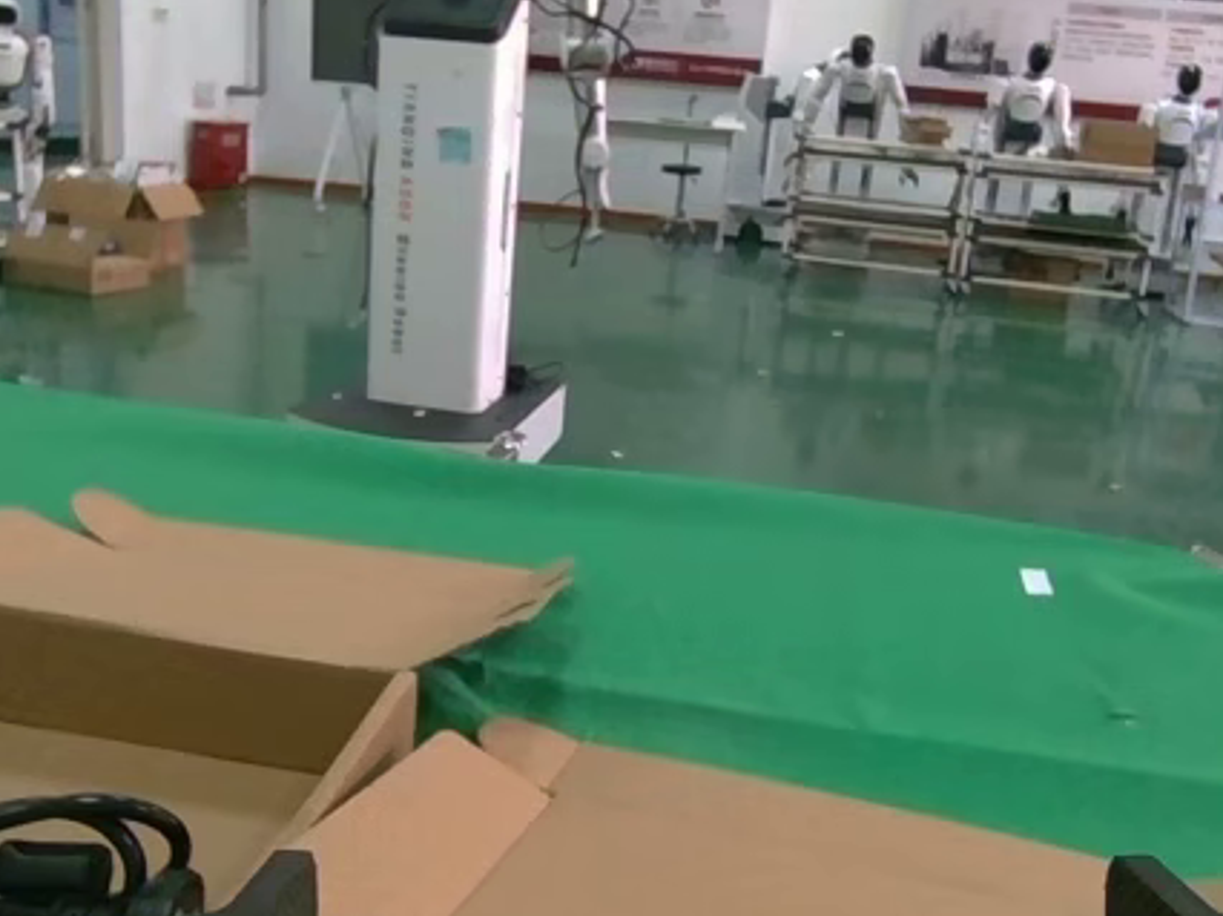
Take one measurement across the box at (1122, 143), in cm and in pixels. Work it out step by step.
Real size ≈ 38.0 cm
Edges: (1079, 138), (1156, 148)
Size in pixels = √((1156 − 1079)² + (148 − 138)²) = 78 px
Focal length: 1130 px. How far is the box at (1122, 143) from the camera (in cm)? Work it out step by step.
Distance = focal length × real size / size in pixels = 1130 × 38.0 / 78 = 550.5 cm
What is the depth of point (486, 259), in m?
2.527
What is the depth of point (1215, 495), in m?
3.346
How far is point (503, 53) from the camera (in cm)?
242.5
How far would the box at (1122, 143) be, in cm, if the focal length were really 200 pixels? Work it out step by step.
Distance = focal length × real size / size in pixels = 200 × 38.0 / 78 = 97.4 cm
